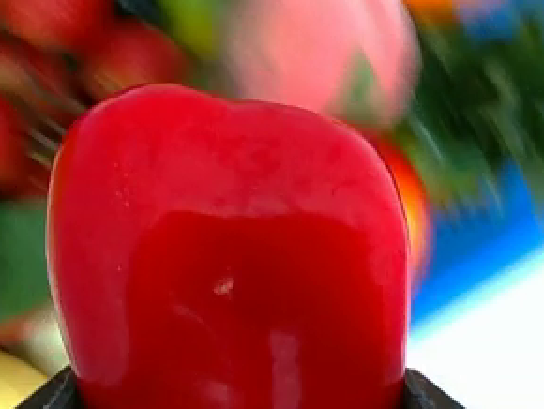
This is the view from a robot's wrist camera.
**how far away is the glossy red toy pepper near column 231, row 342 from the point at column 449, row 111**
About 231 mm apart.

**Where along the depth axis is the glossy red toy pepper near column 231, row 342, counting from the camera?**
Close to 110 mm.

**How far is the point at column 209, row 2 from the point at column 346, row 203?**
Looks like 217 mm.

